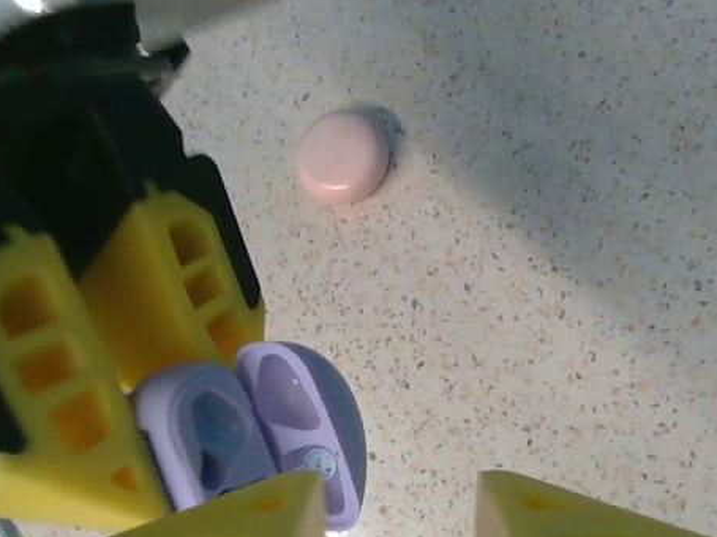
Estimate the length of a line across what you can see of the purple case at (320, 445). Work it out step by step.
Real span ≈ 4.3 cm
Edges: (277, 343), (354, 523)
Apparent span = √((354 - 277)² + (523 - 343)²) = 196 px
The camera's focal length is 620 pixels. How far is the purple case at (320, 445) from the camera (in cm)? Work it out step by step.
Distance from the camera = focal length × real span / apparent span = 620 × 4.3 / 196 = 13.6 cm
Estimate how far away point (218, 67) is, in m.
0.374
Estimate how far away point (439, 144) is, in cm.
31.1
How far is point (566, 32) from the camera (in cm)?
30.0
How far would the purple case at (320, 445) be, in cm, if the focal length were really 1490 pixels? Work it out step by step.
Distance from the camera = focal length × real span / apparent span = 1490 × 4.3 / 196 = 32.7 cm
